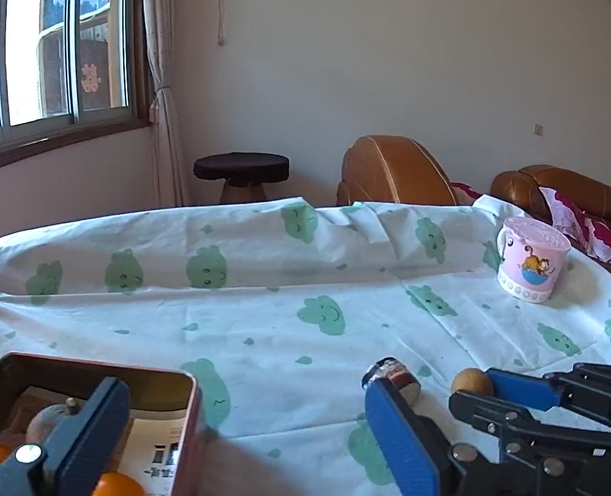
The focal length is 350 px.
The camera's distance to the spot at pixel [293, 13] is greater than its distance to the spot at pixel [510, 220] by 1.645 metres.
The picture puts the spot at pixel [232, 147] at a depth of 2.417 metres.
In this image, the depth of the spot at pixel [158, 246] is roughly 0.352 metres.
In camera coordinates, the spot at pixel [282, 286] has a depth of 0.367 metres.
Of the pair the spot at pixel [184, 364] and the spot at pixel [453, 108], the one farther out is the spot at pixel [453, 108].
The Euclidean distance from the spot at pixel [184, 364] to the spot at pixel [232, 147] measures 2.371 metres.
